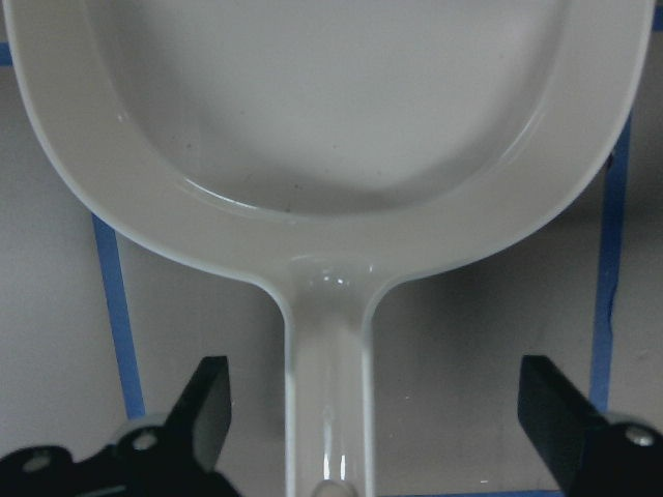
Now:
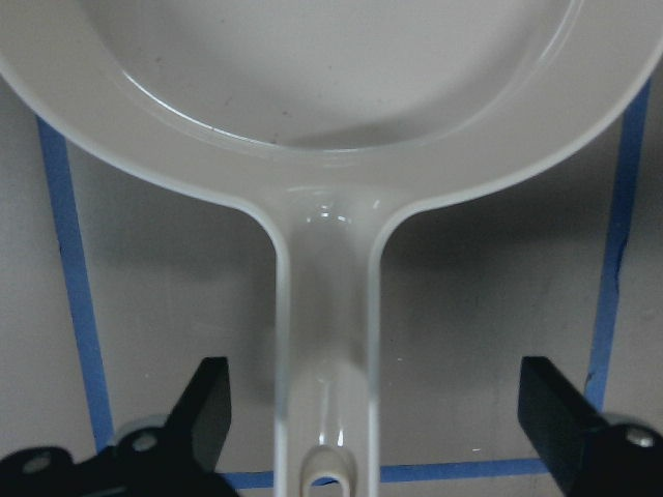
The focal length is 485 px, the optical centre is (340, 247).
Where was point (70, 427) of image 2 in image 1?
hidden
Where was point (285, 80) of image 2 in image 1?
[296, 158]
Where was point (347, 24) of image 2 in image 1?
[348, 109]
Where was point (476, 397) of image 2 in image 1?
[480, 432]
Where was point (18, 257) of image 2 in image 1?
[75, 312]
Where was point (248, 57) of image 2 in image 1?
[264, 141]
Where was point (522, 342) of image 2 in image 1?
hidden
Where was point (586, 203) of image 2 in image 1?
[575, 254]
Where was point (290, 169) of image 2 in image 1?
[302, 235]
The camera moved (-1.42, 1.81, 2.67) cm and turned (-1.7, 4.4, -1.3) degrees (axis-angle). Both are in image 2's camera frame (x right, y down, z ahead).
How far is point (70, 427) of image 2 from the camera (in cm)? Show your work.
In image 1: hidden, so can't triangulate
Estimated depth ≈ 22.6 cm
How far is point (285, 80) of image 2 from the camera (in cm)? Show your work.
In image 1: (296, 158)
Lens distortion: small
Without the rotation = (296, 158) rotated by (1.7, -4.4, 1.3) degrees = (260, 141)
Parallax in y = 141 - 80 = 61 px
Pixels from centre = 141 - 247 = -106 px
Depth = (focal length × move down - pixels from centre × move ahead) / parallax = (485 × 1.81 - (-106) × 2.67) / 61 = (877.85 - (-283.02)) / 61 = 1160.87 / 61 = 19.0 cm
